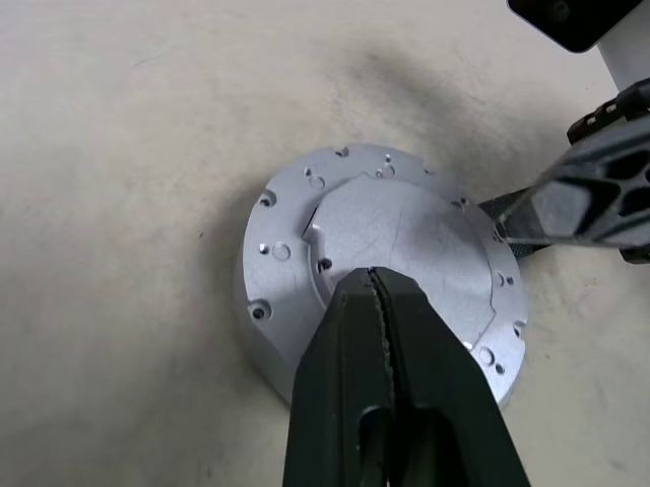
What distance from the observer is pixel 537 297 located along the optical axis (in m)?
0.17

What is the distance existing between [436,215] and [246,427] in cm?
8.8

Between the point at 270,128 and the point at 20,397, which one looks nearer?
the point at 20,397

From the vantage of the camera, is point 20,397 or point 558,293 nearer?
point 20,397

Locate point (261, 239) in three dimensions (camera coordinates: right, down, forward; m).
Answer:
(-0.017, -0.001, 0.110)

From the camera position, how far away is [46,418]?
3.72 inches

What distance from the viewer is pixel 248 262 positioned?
0.346 feet

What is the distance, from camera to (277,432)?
11.2 centimetres

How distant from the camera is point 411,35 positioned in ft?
0.77

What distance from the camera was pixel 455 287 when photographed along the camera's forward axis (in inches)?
4.71

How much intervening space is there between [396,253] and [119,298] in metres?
0.08

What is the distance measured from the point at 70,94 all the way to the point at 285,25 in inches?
4.35

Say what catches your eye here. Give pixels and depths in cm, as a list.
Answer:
- plain grey round lid (407, 253): 12.0 cm

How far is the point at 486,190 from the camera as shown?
0.20m

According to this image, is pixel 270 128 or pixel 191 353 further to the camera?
pixel 270 128

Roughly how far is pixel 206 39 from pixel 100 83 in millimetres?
54

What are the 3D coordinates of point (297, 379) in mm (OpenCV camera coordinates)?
(-5, 22, 65)

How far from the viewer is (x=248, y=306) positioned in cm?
10.1
